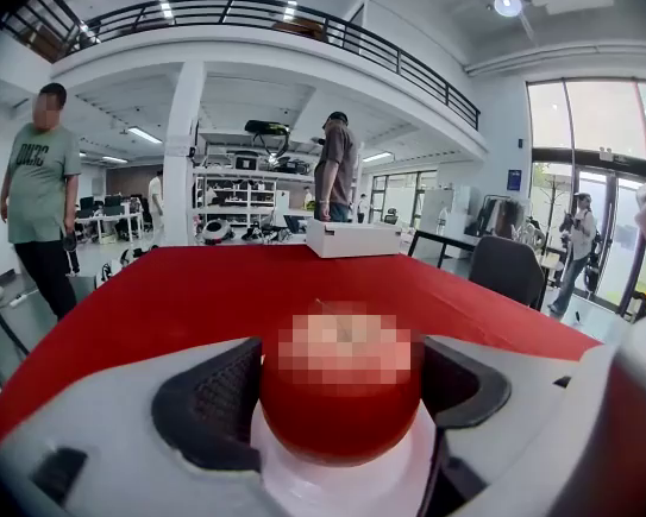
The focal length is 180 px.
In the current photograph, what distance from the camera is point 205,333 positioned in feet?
0.56

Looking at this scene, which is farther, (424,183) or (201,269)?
(424,183)

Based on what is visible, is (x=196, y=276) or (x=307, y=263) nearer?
(x=196, y=276)

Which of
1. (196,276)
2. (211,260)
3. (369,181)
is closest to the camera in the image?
(196,276)

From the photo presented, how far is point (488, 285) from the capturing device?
770 mm

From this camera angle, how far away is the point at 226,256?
1.322 ft

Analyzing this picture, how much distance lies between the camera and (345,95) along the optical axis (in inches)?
70.59

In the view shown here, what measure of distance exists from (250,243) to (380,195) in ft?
15.83

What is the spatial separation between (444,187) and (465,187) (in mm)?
651

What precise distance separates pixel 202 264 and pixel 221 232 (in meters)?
1.89

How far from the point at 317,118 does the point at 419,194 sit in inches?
148.45

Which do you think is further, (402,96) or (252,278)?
(402,96)

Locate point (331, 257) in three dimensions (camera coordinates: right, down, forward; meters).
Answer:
(0.020, -0.003, 0.435)

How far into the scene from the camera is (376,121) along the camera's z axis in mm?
2734

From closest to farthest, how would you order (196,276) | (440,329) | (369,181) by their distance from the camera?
(440,329)
(196,276)
(369,181)

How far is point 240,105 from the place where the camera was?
96.00 inches

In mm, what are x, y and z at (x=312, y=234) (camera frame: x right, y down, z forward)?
(-29, -63, 472)

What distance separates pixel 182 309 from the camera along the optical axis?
201 mm

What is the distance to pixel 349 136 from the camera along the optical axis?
1.14 meters

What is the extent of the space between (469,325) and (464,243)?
112.9 centimetres

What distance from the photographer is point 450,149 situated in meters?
3.22

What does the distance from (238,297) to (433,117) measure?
11.407ft

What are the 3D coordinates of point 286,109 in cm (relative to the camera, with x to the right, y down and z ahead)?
(-72.3, -267.5, 266.0)
